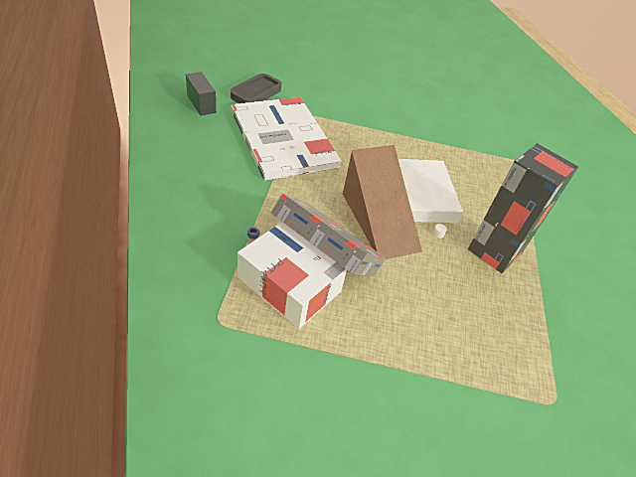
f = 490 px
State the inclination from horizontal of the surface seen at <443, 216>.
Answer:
88°
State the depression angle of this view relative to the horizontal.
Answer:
47°
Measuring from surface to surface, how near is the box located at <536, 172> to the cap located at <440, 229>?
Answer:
41 millimeters
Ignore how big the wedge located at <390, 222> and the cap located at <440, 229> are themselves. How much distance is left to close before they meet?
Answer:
36 millimeters
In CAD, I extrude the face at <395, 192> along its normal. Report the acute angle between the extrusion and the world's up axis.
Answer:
32°
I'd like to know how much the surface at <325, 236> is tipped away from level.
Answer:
46°
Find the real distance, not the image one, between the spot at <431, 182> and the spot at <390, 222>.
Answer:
134 millimeters
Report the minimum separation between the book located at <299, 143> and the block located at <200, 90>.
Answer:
28 millimeters
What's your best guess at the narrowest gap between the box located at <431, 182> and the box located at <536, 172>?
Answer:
43 millimeters
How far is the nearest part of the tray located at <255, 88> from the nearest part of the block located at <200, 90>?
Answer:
45 millimeters
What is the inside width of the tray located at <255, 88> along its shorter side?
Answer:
43 millimeters
